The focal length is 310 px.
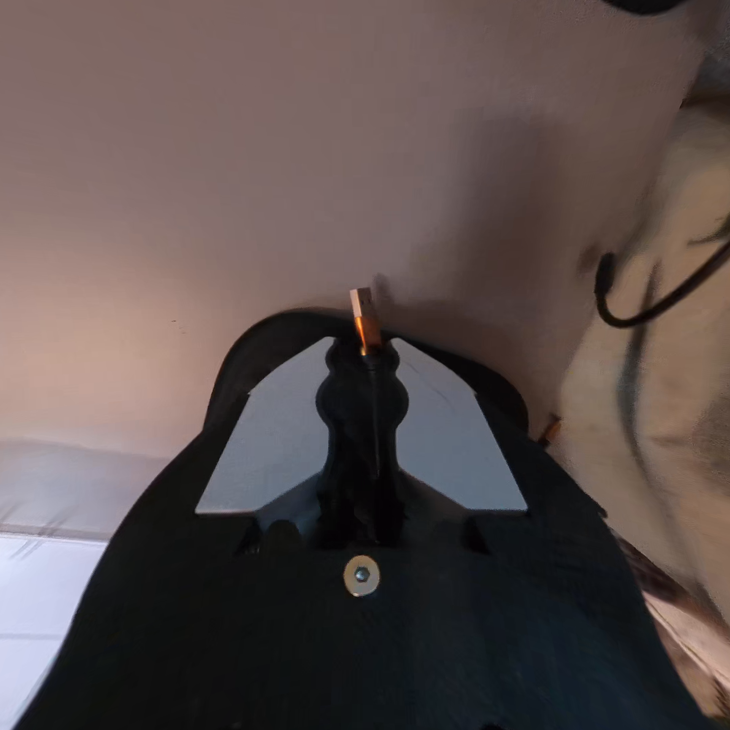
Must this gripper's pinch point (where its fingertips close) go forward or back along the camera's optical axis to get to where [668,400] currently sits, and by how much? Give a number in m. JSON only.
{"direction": "forward", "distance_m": 0.026}

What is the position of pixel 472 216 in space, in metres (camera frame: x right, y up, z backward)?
(0.057, 0.079, -0.163)

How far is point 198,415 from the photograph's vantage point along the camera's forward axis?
6.33 inches

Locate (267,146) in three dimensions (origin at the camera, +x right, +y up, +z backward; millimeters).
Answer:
(-43, 96, -135)

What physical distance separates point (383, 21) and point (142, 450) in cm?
23.0

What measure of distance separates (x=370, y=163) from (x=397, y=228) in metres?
0.031

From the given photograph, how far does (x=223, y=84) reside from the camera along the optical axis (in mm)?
126

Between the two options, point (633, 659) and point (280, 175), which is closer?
point (633, 659)

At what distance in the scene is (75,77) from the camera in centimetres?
11.6

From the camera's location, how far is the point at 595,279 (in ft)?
0.616

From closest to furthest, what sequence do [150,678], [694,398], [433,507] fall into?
[150,678], [433,507], [694,398]

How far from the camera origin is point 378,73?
0.448ft

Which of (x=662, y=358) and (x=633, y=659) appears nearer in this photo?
(x=633, y=659)

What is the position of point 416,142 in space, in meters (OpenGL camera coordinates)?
(0.025, 0.107, -0.147)

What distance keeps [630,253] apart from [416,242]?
129 mm

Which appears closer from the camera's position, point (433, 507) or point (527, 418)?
point (433, 507)

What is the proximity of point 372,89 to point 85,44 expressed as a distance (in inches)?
4.34

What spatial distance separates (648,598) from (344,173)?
41.6 cm

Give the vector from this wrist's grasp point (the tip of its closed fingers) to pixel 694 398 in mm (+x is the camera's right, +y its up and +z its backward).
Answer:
(178, -28, -21)

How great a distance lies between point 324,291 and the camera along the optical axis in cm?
15.7

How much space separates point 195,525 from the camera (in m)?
0.061

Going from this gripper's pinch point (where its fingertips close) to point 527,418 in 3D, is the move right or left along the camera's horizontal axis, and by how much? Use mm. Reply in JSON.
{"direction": "right", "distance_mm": 102}

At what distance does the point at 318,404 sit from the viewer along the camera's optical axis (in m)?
0.090

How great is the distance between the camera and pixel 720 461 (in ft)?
0.510

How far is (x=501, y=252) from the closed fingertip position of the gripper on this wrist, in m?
0.098

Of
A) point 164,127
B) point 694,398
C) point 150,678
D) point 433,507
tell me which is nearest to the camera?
point 150,678

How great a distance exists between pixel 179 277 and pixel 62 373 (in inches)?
2.77
